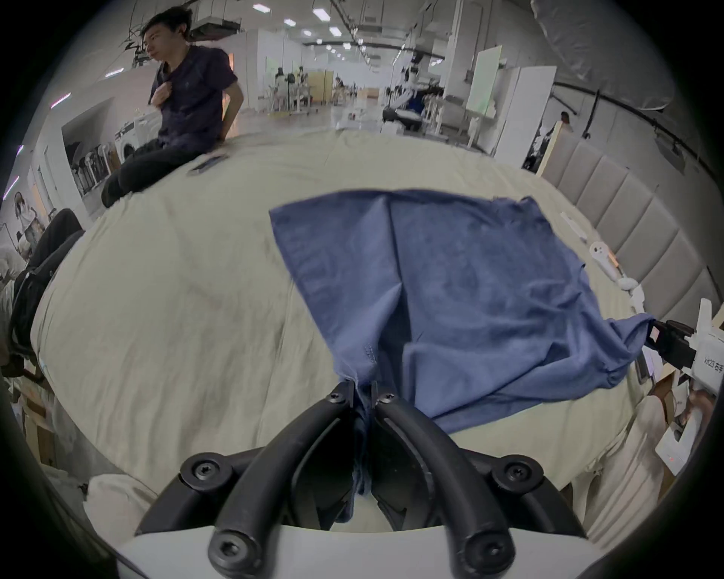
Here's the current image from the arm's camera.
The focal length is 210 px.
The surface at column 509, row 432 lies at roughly 13.1 cm from the camera.
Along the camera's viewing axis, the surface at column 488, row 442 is 12.7 cm out.
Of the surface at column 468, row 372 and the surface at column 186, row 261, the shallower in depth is the surface at column 468, row 372.
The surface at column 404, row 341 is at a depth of 18.3 cm.
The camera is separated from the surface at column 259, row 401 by 14.2 cm.
